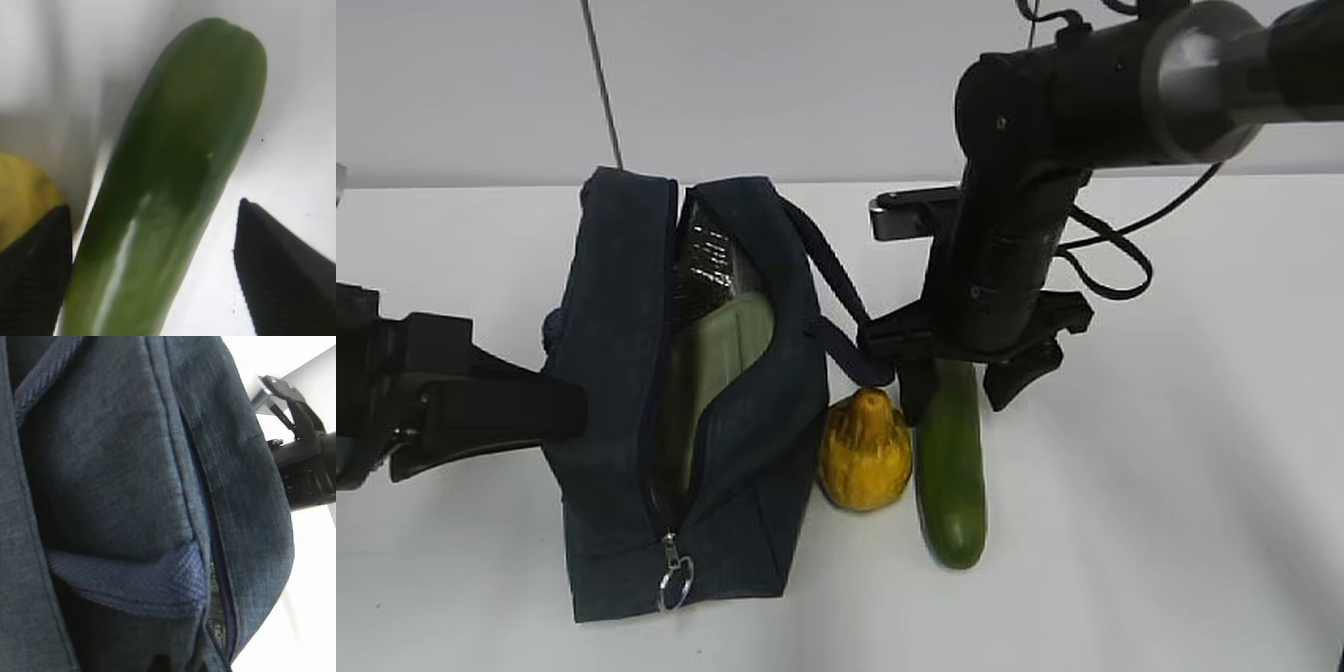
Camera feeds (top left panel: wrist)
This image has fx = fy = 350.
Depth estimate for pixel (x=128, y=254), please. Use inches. 4.3 in.
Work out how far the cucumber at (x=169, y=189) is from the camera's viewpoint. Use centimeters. 10.6 cm.
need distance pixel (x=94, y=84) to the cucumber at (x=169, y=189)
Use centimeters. 6.9 cm.
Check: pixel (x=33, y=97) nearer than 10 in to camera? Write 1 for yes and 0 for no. 1
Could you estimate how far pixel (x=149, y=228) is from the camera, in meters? 0.108 m.
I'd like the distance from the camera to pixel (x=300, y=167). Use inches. 6.2 in.
